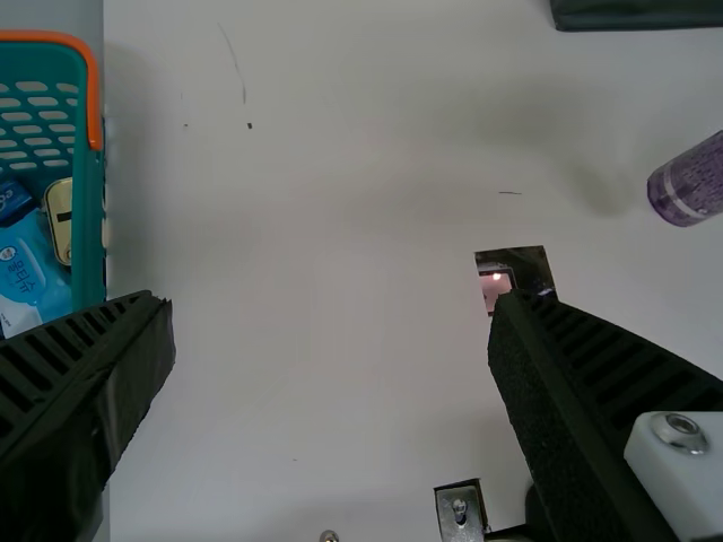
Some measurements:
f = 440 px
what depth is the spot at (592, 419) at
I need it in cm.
7.3 cm
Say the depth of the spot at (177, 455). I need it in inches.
12.8 in
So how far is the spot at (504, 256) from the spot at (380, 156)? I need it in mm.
150 mm
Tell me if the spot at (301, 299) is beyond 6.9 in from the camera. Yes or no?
Yes
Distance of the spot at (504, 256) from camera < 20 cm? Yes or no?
No
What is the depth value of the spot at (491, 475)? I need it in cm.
34.8 cm
